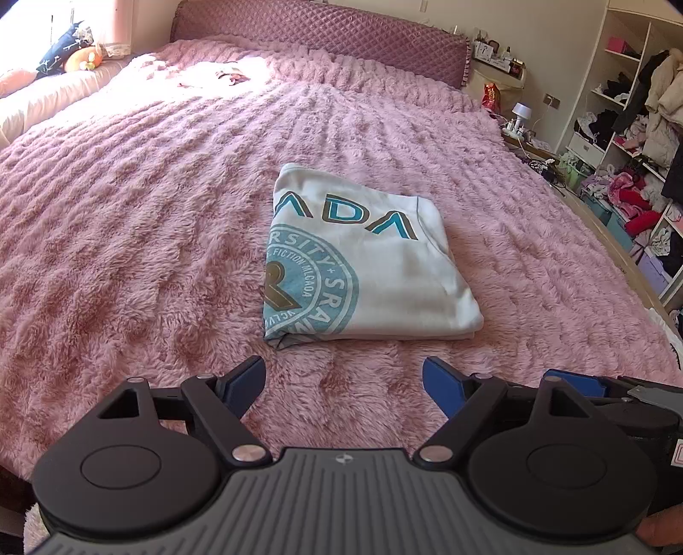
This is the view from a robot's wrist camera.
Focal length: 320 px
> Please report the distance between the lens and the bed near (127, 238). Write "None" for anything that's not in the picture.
Estimated at 355 millimetres.
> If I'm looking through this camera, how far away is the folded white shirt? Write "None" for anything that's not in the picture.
371 millimetres, roughly.
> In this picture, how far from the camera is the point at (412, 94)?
Its depth is about 1471 millimetres.
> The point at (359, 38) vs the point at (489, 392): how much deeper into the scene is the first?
Looks like 1519 millimetres.
